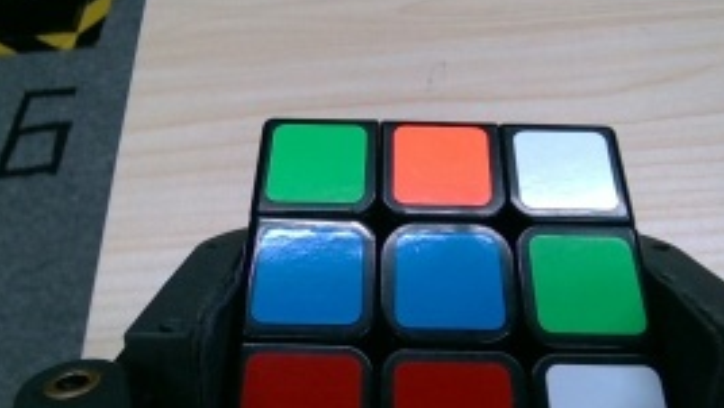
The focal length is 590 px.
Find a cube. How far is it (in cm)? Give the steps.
Position in the image: (447, 306)
Endpoints: (390, 281), (506, 281)
Size in pixels = 506 - 390 = 116 px
Real size ≈ 1.6 cm
Distance from the camera = focal length · real size / size in pixels = 590 · 1.6 / 116 = 8.1 cm
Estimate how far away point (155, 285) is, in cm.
16.9
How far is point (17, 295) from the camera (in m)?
0.908
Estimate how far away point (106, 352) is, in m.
0.159
